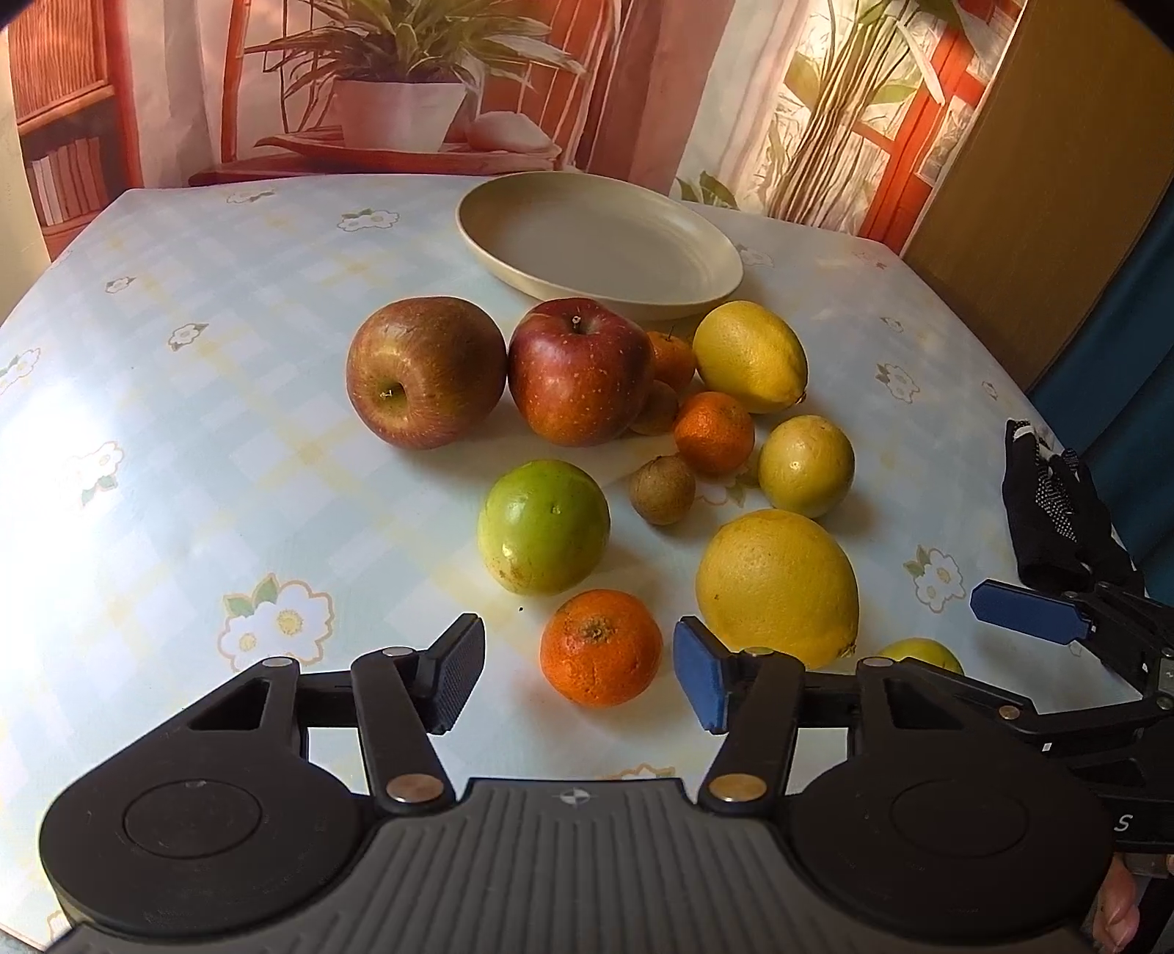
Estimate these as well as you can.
The green apple near (544, 525) is approximately 45 millimeters in width.
Side to side, the width of the small brown kiwi-like fruit near (662, 492) is about 29 millimeters.
The z-distance from the camera to the cream plate near (617, 243) is 366 millimeters.
